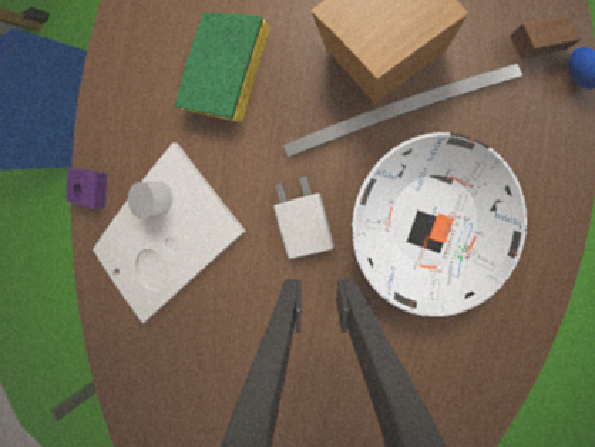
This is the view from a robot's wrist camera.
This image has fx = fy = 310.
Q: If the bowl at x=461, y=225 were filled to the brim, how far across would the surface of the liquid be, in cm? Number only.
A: 13
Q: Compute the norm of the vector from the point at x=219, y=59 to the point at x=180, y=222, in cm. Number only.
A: 16
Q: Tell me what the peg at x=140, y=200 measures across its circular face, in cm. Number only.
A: 3
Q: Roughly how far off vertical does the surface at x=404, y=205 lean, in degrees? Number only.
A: 90
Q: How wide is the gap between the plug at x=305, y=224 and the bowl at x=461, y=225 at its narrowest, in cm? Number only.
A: 3
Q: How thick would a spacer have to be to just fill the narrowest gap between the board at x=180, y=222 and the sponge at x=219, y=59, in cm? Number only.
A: 3
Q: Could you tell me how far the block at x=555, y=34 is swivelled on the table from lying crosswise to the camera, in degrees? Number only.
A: 19
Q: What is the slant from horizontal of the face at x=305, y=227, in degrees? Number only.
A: 0
